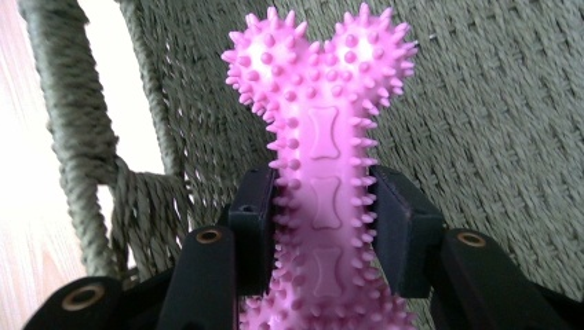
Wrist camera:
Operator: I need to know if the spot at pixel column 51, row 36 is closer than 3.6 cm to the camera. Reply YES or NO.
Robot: NO
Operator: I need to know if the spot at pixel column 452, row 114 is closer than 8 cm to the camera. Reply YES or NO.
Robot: NO
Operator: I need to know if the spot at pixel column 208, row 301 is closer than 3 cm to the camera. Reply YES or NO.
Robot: NO
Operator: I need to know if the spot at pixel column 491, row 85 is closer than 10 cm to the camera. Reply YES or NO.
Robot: NO
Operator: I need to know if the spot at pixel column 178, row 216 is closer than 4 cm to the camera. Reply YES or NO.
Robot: NO
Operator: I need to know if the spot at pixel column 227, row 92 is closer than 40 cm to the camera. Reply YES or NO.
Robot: YES
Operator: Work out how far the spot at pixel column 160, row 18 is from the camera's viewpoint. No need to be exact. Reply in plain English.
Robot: The spot at pixel column 160, row 18 sits about 16 cm away.
